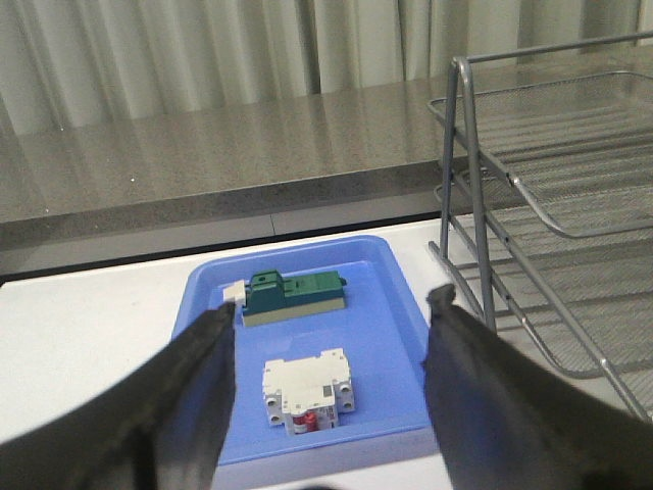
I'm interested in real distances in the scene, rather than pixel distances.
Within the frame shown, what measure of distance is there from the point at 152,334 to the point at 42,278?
0.921ft

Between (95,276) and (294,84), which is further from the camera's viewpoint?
(294,84)

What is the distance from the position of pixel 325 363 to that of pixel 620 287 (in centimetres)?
32.2

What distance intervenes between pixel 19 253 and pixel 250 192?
355 millimetres

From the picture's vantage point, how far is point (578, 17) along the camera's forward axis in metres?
1.205

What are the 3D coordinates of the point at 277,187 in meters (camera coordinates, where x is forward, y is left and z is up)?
(0.724, 0.073, 0.051)

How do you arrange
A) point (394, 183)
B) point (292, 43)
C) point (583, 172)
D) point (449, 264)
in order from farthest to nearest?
1. point (292, 43)
2. point (394, 183)
3. point (449, 264)
4. point (583, 172)

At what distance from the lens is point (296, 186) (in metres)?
0.726

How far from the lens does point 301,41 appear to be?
1177mm

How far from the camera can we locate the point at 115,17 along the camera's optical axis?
1.130 m

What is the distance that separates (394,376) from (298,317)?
0.144 m

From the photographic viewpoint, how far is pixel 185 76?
1.189 meters

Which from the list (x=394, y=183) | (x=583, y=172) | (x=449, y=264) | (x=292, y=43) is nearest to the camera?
(x=583, y=172)

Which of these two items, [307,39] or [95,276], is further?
[307,39]

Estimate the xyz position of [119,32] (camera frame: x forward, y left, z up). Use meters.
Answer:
(1.145, 0.471, 0.431)

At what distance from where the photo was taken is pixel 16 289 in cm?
73.4

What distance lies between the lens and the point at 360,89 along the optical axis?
1226 mm

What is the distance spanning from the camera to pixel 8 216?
735mm

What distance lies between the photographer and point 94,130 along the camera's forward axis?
118.8cm

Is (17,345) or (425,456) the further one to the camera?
(17,345)

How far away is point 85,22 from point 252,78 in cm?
39.4

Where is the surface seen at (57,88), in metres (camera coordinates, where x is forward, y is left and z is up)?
(1.193, 0.637, 0.317)

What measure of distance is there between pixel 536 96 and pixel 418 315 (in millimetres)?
343
